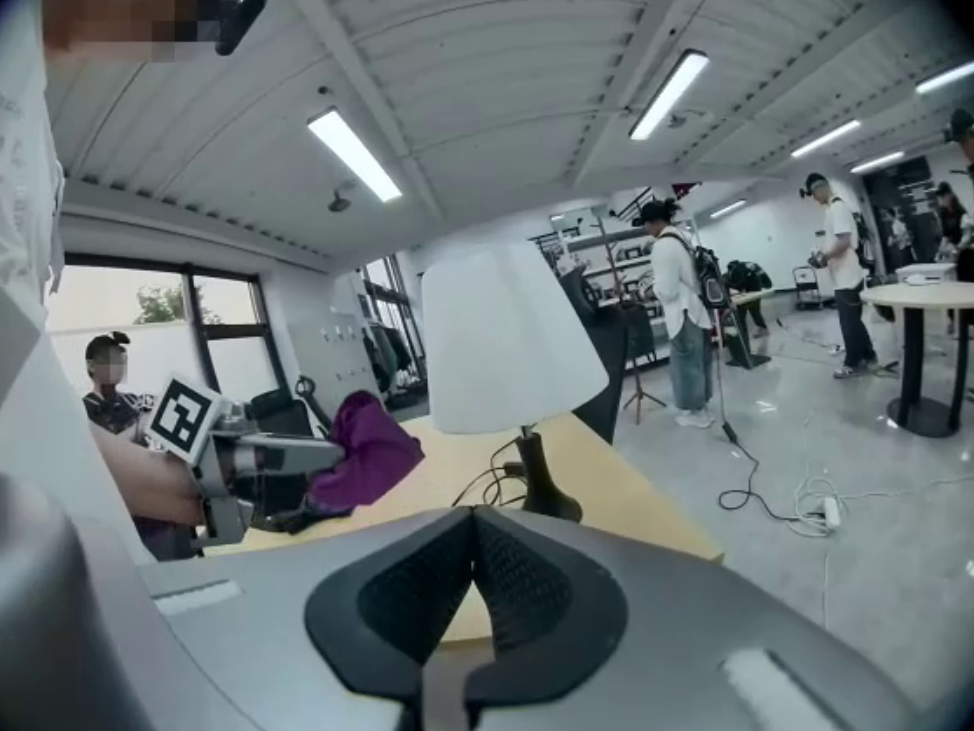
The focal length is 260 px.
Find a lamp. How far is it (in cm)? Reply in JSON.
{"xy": [510, 351], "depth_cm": 22.0}
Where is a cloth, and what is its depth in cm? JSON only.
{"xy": [383, 454], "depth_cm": 24.6}
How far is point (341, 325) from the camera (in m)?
3.142
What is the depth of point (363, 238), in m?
3.418
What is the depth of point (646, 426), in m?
1.866
